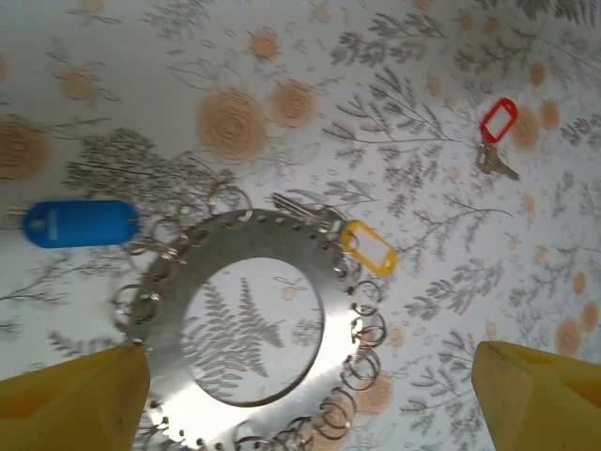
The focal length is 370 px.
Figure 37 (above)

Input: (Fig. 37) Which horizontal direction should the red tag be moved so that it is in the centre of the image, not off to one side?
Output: Left
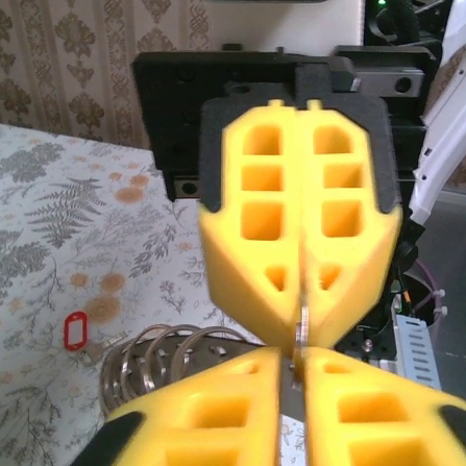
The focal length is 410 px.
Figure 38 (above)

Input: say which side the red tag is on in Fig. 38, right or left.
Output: Left
